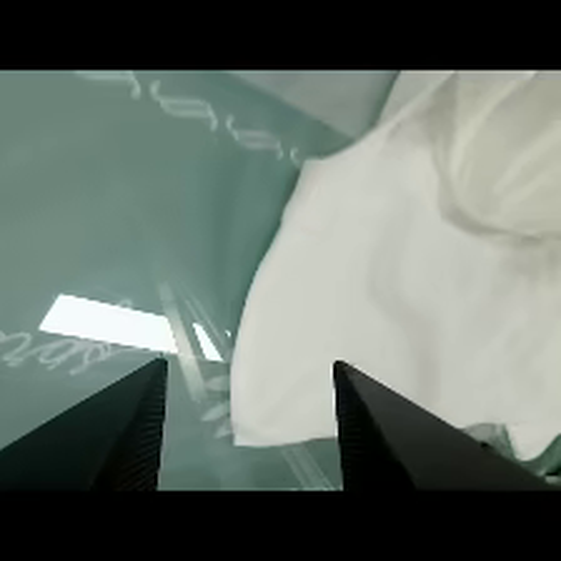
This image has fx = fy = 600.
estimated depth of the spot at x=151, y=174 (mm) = 229
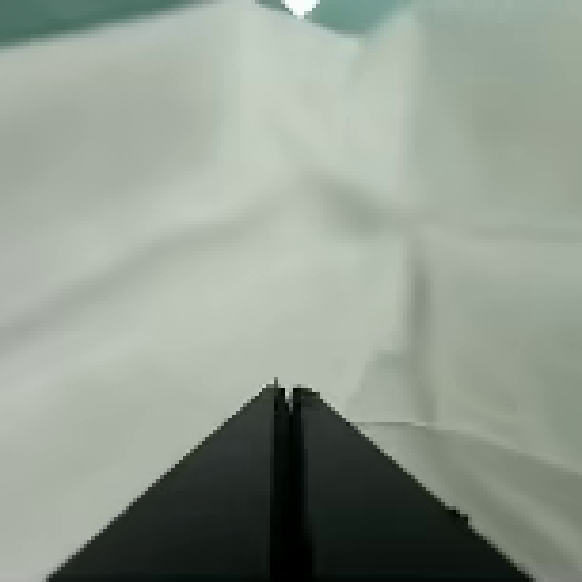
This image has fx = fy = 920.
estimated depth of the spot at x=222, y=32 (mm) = 187
